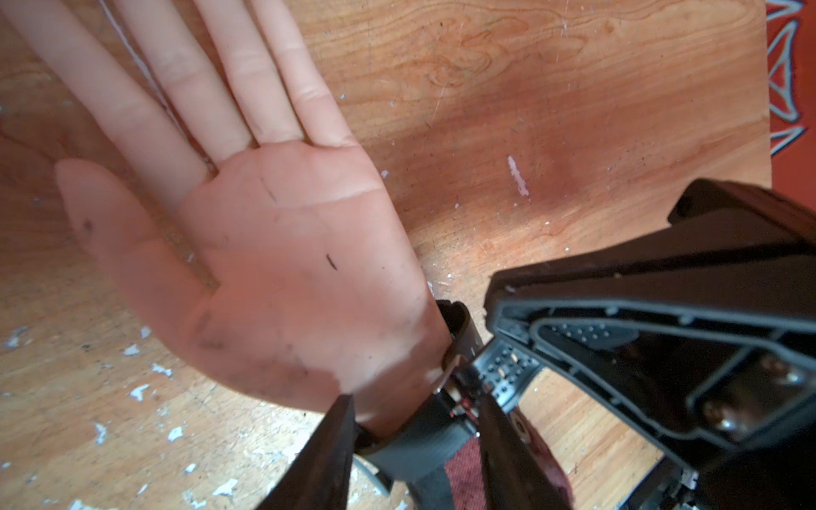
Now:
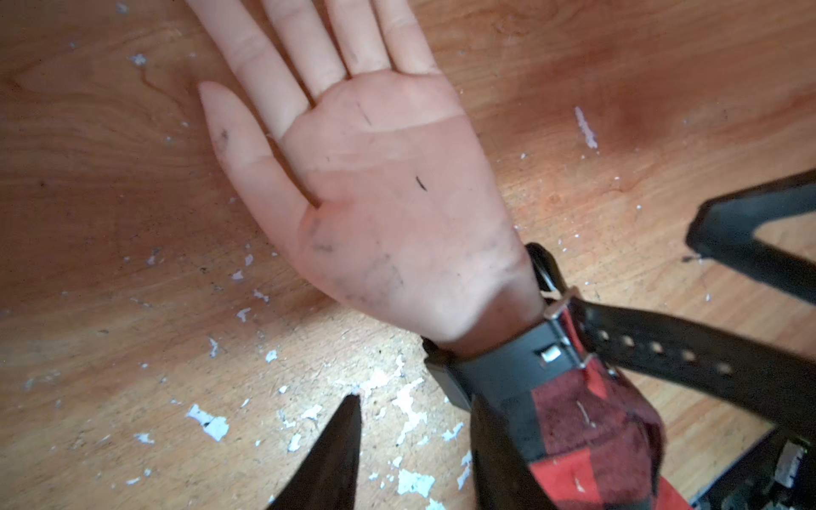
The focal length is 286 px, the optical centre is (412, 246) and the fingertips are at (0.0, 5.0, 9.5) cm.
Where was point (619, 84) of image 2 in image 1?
[550, 135]
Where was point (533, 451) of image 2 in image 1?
out of view
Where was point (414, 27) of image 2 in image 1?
[326, 98]
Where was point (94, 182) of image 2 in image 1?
out of view
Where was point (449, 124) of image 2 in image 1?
[362, 199]
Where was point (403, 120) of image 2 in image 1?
[312, 196]
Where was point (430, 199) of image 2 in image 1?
[340, 279]
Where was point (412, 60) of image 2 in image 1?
[324, 132]
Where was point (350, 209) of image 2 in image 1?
[250, 294]
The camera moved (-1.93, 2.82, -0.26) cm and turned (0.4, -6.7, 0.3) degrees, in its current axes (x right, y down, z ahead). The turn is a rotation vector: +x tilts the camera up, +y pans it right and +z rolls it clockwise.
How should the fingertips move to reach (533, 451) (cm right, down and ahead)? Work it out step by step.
Match in image 1: out of view, so can't triangulate
Depth by eye: about 10.7 cm
Right of the camera: about 4.5 cm
Down from the camera: about 7.2 cm
Offset = (right, down, depth) - fingertips = (4.5, 7.2, 10.7) - (0.0, 5.0, 9.5) = (4.5, 2.2, 1.2) cm
Would closing now pinch that exact spot? no
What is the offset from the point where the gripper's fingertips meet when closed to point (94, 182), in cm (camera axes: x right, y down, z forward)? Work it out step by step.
Match in image 1: out of view, so can't triangulate
Depth by eye: about 11.4 cm
Right of the camera: about -12.7 cm
Down from the camera: about -2.4 cm
Offset = (right, down, depth) - fingertips = (-12.7, -2.4, 11.4) - (0.0, 5.0, 9.5) = (-12.7, -7.4, 1.9) cm
Would closing now pinch that exact spot? no
